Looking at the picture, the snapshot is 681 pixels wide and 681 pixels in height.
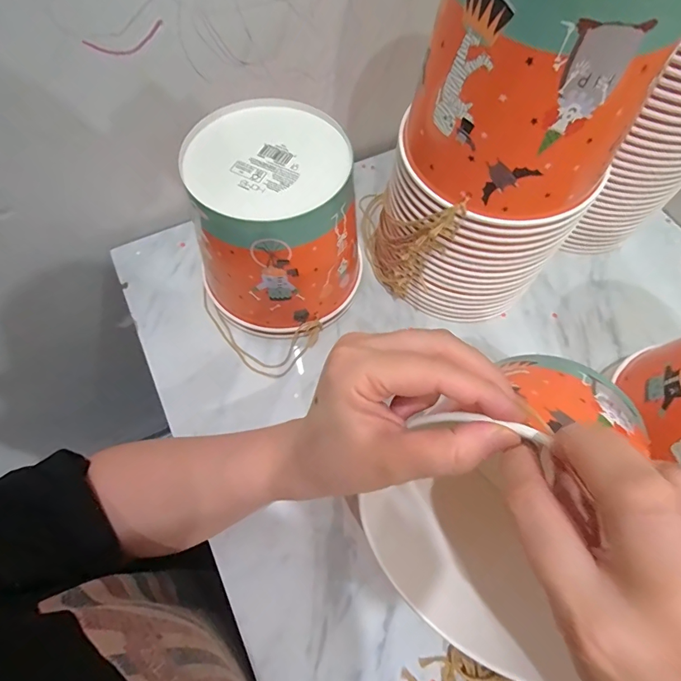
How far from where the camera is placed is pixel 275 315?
38.3 cm

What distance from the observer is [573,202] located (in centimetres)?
29.7

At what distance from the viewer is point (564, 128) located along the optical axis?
0.237m

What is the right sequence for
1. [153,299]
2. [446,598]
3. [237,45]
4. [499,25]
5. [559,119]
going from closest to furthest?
[499,25], [559,119], [446,598], [237,45], [153,299]

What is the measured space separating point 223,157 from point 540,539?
320 mm

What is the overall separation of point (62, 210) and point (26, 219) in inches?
1.27

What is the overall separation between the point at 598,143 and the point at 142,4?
33.2 cm

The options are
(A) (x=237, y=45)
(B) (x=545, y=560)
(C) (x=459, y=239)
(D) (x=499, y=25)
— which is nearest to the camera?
(B) (x=545, y=560)

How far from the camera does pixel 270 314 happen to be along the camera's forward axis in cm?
38.3

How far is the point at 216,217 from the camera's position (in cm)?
29.9

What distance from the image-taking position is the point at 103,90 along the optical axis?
0.355 metres

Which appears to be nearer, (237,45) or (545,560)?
(545,560)

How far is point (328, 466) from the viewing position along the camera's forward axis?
222 mm

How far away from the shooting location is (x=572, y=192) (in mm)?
286

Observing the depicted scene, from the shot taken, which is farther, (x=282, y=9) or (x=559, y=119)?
(x=282, y=9)

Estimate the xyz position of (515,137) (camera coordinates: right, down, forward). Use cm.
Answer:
(10.4, -12.1, 24.7)

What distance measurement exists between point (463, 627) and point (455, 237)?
268mm

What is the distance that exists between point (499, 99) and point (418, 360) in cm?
16.1

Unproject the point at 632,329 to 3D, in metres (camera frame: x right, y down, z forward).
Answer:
(0.299, -0.012, 0.427)

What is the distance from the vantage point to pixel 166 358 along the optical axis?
39.9 centimetres

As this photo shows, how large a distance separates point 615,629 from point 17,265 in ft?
1.848

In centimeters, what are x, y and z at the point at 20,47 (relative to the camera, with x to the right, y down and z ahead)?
(-22.9, -21.0, 29.7)

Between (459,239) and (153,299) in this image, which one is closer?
(459,239)
